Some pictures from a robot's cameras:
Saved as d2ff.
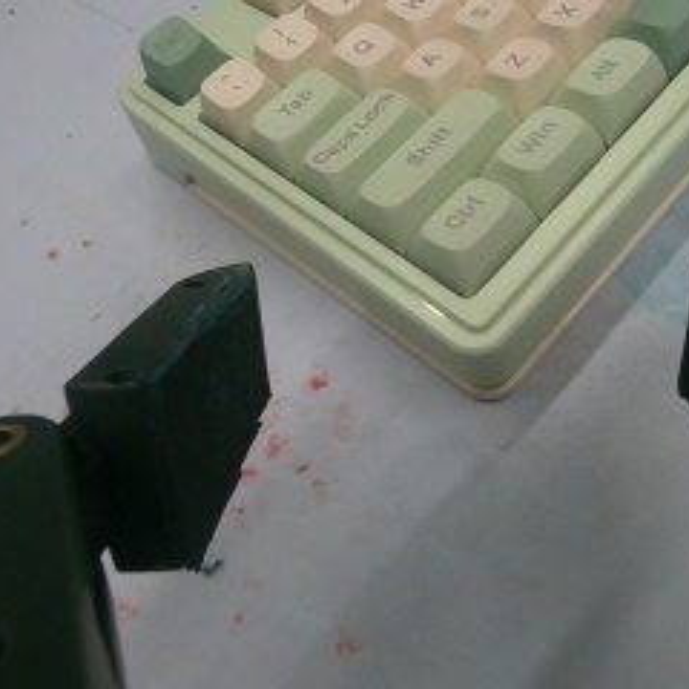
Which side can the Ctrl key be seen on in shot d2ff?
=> right
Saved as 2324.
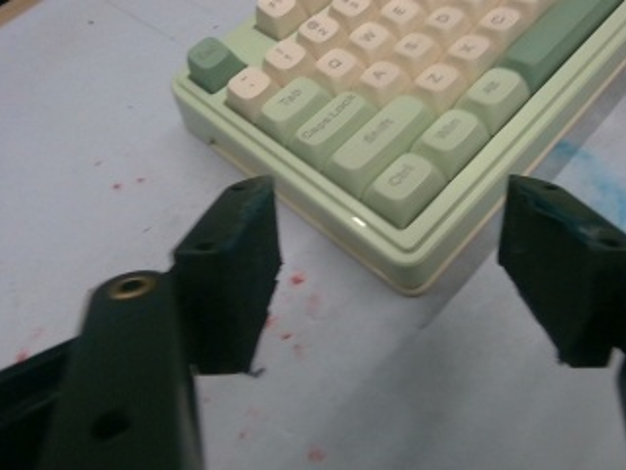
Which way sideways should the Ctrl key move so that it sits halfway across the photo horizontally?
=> left
